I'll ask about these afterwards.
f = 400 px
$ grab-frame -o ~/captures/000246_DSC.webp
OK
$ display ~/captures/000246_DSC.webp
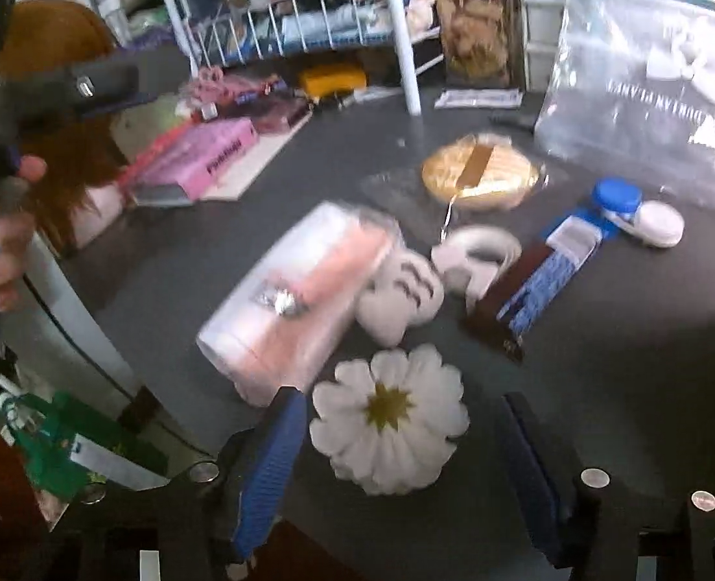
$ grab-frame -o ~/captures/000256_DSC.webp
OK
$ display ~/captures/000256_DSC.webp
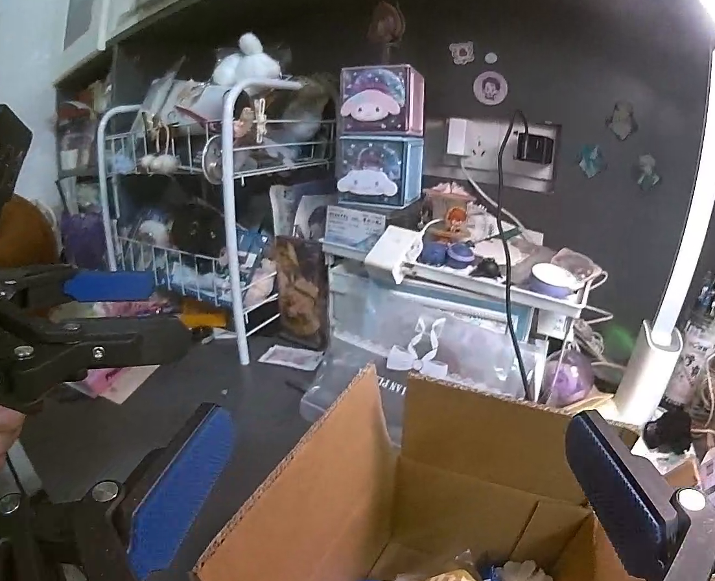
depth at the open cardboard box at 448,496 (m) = 0.230
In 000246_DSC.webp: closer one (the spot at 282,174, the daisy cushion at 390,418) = daisy cushion at 390,418
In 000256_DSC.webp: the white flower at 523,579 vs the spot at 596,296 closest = white flower at 523,579
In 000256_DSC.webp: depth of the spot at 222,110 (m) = 0.399
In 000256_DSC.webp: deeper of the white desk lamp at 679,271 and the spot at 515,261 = spot at 515,261
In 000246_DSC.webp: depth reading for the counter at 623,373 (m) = 0.139
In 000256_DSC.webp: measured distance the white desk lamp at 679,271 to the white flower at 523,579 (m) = 0.319
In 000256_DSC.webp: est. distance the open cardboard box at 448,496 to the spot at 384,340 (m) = 0.216
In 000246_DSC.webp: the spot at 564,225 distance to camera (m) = 0.185
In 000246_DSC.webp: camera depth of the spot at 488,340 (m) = 0.168
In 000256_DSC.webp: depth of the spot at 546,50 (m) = 0.423
